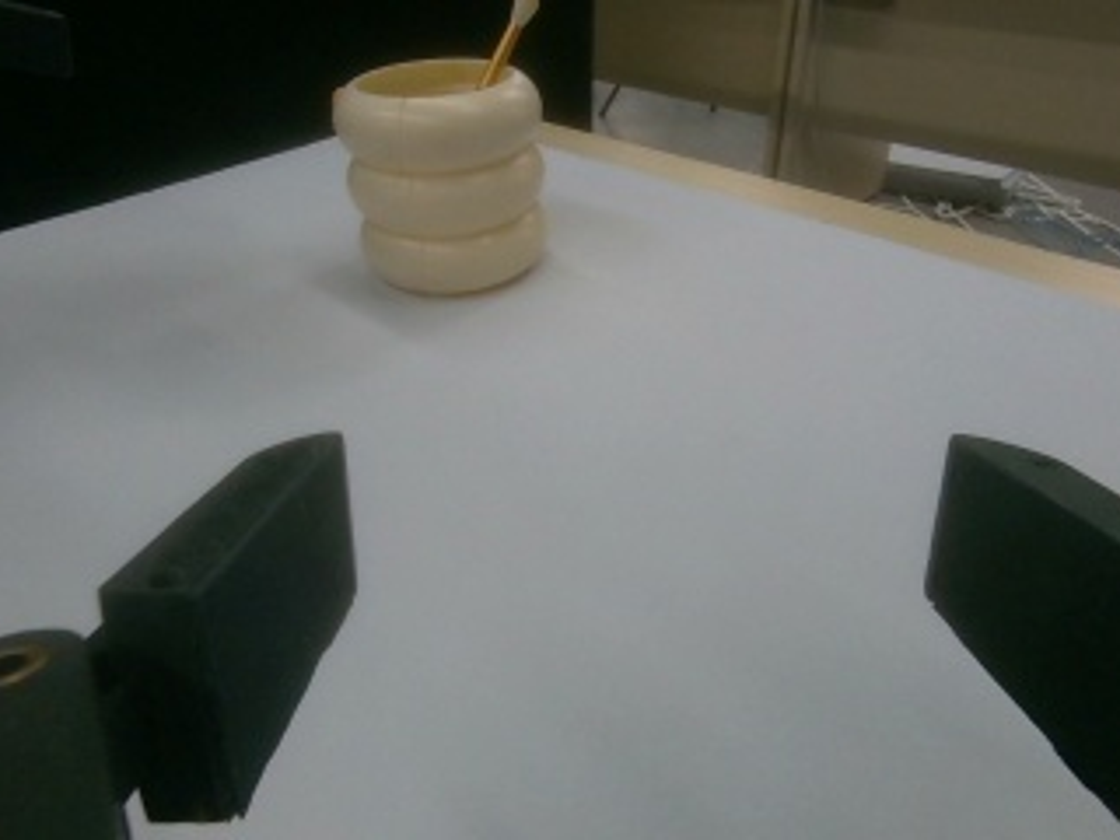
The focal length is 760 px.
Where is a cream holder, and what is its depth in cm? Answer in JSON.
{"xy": [439, 134], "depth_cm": 34.1}
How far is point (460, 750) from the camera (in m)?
0.20
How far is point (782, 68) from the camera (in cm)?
164.5
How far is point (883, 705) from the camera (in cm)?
20.5
